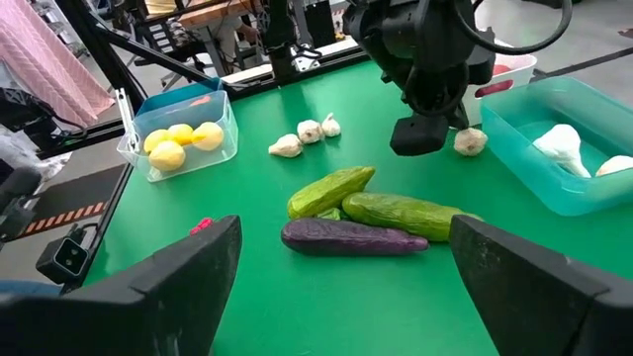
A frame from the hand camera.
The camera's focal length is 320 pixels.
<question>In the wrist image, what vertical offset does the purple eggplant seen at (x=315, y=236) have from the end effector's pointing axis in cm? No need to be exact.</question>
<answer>down 14 centimeters</answer>
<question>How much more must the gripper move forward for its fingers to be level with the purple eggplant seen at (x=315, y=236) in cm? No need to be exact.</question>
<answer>23 centimeters</answer>
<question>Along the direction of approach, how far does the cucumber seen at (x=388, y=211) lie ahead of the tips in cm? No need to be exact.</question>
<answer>25 centimeters</answer>
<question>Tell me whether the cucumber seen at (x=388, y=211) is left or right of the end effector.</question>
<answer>right</answer>
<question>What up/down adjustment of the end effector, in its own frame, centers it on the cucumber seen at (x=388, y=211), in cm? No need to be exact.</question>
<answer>down 12 centimeters</answer>
